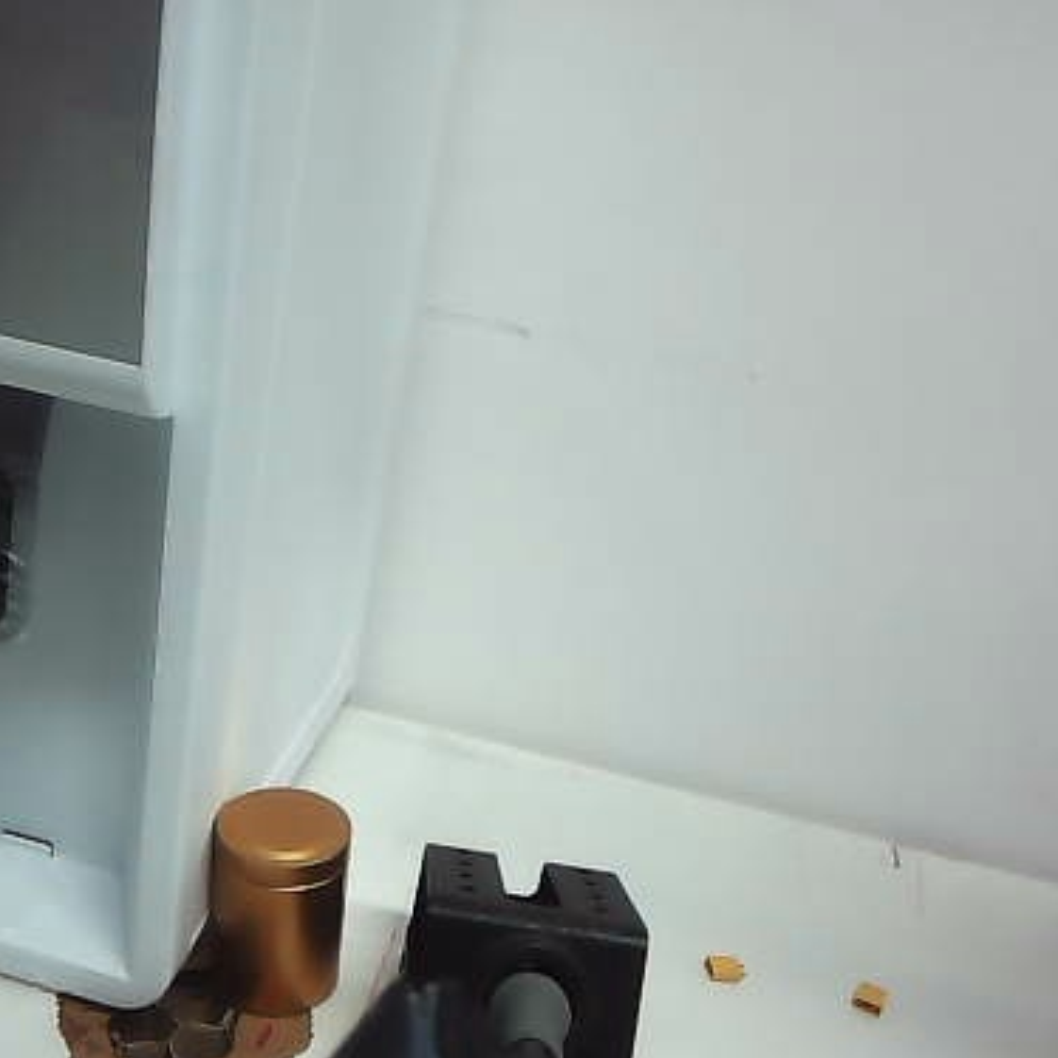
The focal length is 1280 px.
How long is the copper cylinder at its longest point? (in mm) Roughly is fine. Number only. Answer: 76
Can you estimate how wide the copper cylinder actually is? (in mm) Roughly is fine. Number only. Answer: 44
